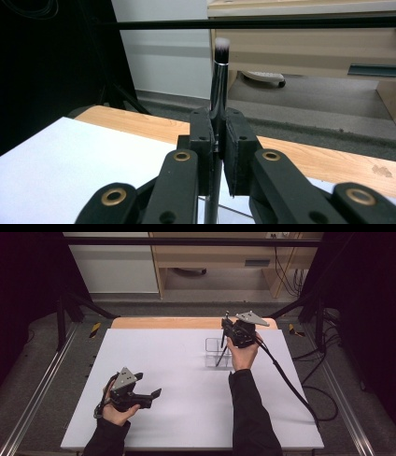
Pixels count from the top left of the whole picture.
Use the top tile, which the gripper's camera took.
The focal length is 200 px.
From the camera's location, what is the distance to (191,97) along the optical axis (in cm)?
166.4

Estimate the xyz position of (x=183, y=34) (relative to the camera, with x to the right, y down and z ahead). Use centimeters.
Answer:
(-9.5, -53.4, 139.1)

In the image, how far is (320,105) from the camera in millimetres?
1507

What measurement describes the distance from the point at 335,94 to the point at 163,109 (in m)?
1.398

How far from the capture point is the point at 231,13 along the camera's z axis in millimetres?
1139

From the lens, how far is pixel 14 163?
0.410 m

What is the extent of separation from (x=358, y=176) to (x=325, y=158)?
0.052 m

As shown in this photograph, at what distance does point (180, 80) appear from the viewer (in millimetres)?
1606

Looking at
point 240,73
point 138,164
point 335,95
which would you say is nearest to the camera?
point 138,164

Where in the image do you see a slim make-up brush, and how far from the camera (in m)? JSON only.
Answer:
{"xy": [219, 70], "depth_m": 0.089}

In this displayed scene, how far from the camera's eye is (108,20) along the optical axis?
1.314 metres

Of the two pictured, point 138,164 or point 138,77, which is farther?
point 138,77

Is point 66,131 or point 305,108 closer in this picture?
point 66,131

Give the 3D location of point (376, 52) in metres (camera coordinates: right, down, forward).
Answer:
(0.947, -0.313, 1.065)

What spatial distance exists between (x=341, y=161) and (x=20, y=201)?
1.792ft

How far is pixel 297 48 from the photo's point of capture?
1198mm

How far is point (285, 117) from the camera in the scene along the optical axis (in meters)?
1.437

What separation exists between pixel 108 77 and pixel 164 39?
49.0 centimetres
